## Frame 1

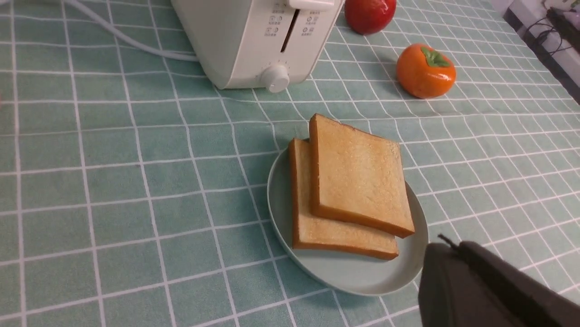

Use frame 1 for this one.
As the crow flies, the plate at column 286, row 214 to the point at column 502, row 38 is 73 cm.
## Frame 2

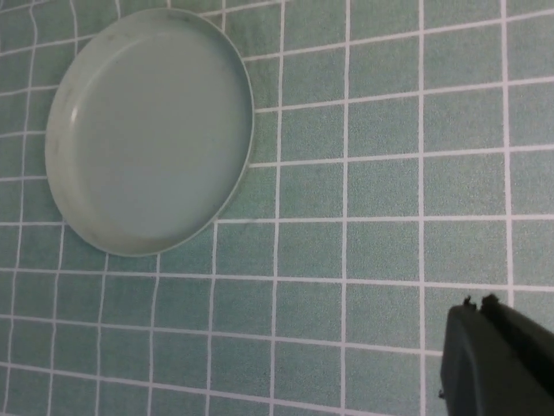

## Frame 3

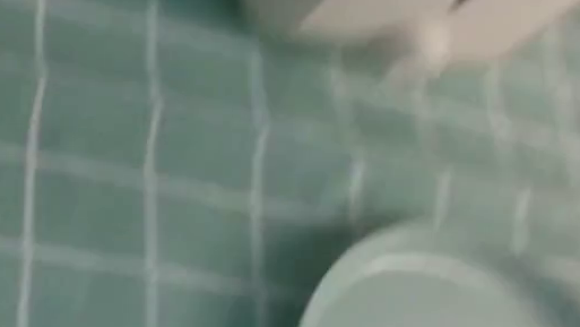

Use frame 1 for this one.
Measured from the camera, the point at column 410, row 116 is 58 cm away.
